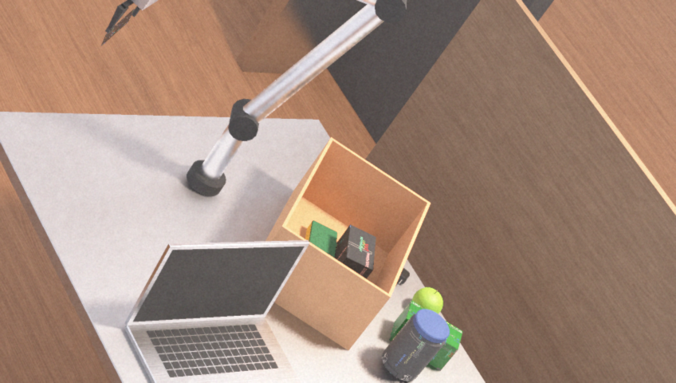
- I'm trying to figure out if the spot at x=308, y=33 or the laptop located at x=214, y=313 is closer to the camera. Which?
- the laptop located at x=214, y=313
- What is the direct line distance between the box located at x=356, y=250 and the spot at x=310, y=79? Roughly is fine.
- 0.4 meters
- Find the distance between the spot at x=297, y=87 and the camera. Roughly is fine.
- 3.6 meters
- What's the distance from my viewpoint to the spot at x=269, y=235? Roughly is fine.
- 3.8 meters
